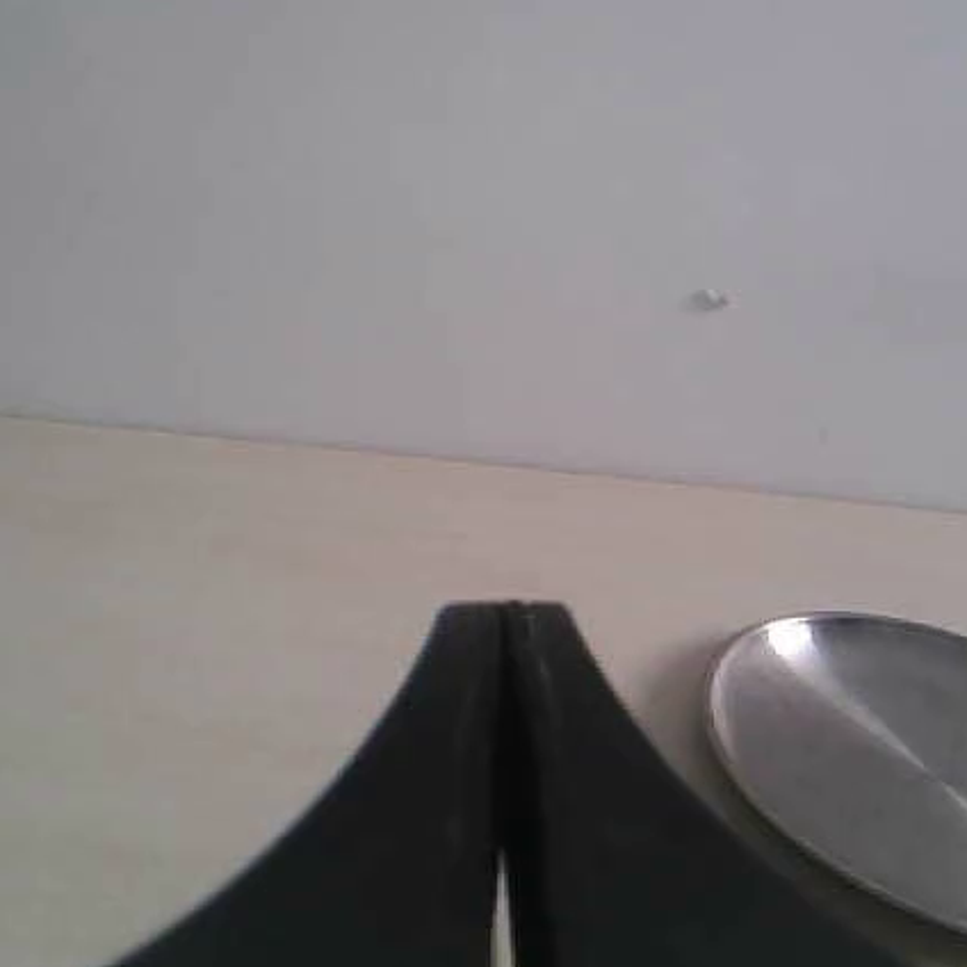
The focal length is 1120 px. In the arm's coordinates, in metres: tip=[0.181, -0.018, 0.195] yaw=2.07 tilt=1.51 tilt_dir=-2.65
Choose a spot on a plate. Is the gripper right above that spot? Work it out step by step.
Plate: at (959, 774)
Going straight down, the gripper lands: below the picture
Gap right in the picture ≈ 0.217 m
Gap up in the picture ≈ 0.270 m
Picture right, in the arm's axes = (cos(yaw), sin(yaw)) = (cos(2.07), sin(2.07)) = (-0.479, 0.878)
Picture up, in the arm's axes = (-sin(yaw), cos(yaw)) = (-0.878, -0.479)
Move = gap right · picture right + gap up · picture up = 0.217 · (-0.479, 0.878) + 0.270 · (-0.878, -0.479) = (-0.341, 0.061) m
New position = tip + move = (0.181, -0.018) + (-0.341, 0.061) = (-0.160, 0.043) m
Distance to move = √((-0.341)² + 0.061²) = 0.346 m
Lined up (within 0.02 m)? 0.346 ≥ 0.02, so no
